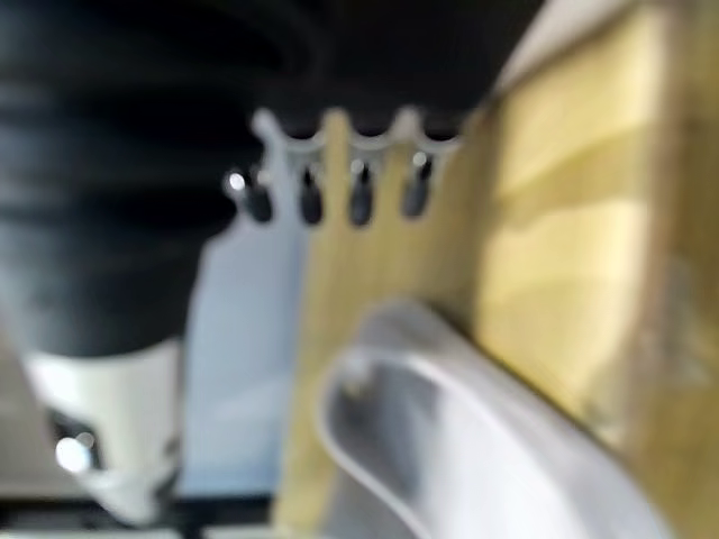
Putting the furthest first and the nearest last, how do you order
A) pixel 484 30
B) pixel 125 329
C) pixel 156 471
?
pixel 156 471 > pixel 125 329 > pixel 484 30

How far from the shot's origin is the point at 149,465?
127 millimetres

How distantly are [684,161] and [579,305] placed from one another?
0.071 meters

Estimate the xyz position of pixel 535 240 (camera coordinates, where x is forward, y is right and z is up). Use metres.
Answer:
(0.176, 0.095, 0.023)

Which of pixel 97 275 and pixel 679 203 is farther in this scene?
pixel 679 203

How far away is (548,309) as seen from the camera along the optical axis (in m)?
0.164

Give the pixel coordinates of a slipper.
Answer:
(449,437)

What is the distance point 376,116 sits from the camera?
76 millimetres

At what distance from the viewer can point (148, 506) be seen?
0.158 metres

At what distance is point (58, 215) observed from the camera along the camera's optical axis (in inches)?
2.57

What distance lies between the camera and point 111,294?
80mm

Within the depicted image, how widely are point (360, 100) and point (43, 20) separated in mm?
50

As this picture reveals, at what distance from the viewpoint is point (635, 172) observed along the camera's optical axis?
132mm

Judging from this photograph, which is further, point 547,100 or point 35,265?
point 547,100

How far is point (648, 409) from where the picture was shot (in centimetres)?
16.2

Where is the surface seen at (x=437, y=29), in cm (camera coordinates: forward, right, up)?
(6.0, 1.6, 4.4)

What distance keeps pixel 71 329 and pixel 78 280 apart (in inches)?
0.64

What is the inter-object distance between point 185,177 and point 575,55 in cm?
18.4
